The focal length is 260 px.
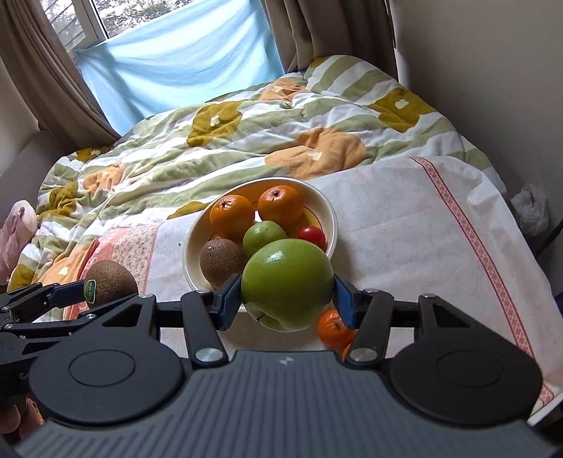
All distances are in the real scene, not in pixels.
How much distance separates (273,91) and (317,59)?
0.906 ft

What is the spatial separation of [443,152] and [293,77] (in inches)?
33.19

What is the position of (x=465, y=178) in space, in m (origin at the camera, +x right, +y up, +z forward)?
(0.262, 0.056, 0.313)

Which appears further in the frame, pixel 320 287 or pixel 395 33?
pixel 395 33

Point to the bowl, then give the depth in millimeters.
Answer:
(329,211), 313 millimeters

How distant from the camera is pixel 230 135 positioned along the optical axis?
87.8cm

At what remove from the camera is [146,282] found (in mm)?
354

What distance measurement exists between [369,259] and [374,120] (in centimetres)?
59.1

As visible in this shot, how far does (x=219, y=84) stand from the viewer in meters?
1.366

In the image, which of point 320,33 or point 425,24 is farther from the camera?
point 320,33

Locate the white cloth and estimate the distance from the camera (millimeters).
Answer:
(422, 247), 284 millimeters

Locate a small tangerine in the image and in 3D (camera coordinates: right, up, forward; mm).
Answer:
(333, 328), at (45, -104, 226)

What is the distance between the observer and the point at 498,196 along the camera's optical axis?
0.253m

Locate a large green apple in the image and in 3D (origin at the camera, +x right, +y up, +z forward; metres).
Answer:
[287, 282], at (0.001, -0.029, 0.116)

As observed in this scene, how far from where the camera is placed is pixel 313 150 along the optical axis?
0.756m

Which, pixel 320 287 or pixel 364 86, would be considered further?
pixel 364 86

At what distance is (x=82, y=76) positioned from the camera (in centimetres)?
103.5

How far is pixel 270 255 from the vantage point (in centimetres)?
12.5

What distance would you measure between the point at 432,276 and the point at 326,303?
19.8 cm

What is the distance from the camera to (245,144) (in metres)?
0.841

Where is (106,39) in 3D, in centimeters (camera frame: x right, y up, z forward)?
(-105.5, 105.0, 101.3)
